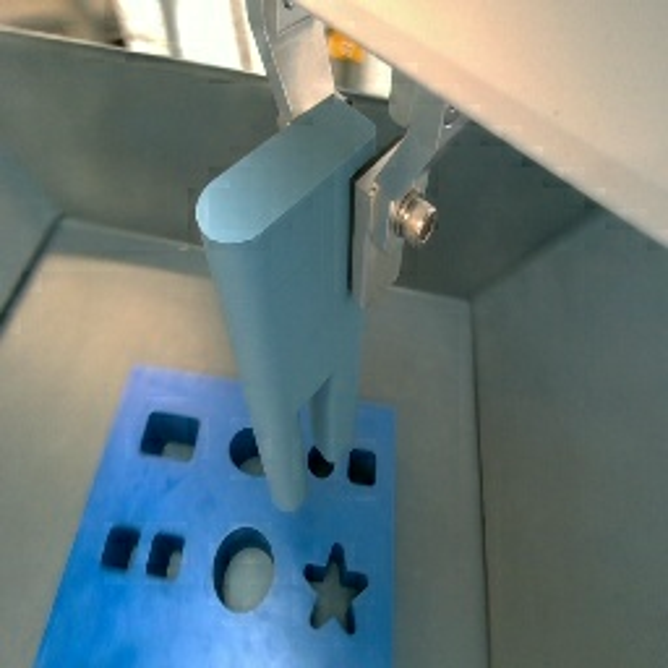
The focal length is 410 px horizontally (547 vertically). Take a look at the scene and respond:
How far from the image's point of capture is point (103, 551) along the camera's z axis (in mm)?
286

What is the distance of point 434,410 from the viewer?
0.405m

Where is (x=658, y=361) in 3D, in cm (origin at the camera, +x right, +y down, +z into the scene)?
(25.0, 1.6, 30.3)

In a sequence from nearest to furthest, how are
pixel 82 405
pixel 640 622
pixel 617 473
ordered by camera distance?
pixel 640 622
pixel 617 473
pixel 82 405

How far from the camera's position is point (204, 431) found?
12.91 inches

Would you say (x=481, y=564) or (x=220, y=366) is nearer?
(x=481, y=564)

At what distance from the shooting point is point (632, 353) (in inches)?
12.52

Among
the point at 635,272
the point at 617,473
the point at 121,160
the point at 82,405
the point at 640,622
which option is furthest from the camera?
the point at 121,160

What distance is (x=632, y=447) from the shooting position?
29.5 centimetres

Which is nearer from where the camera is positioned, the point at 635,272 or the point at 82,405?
the point at 635,272

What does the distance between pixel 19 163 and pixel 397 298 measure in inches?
17.31

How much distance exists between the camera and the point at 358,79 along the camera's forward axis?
408 millimetres

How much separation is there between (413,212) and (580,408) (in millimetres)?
295

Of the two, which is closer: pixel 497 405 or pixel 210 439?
pixel 210 439

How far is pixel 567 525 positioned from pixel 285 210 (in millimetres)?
309

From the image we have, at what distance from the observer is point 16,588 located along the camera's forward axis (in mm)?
316

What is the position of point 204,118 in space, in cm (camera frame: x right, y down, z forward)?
(-12.0, -15.9, 39.9)

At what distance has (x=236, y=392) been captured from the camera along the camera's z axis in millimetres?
345

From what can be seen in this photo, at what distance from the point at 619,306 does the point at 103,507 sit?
42.9 centimetres

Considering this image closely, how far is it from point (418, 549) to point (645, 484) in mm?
169

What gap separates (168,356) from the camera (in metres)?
0.412

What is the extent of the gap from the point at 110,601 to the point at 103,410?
152 mm

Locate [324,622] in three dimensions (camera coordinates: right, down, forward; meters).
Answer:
(-0.001, 0.163, 0.305)
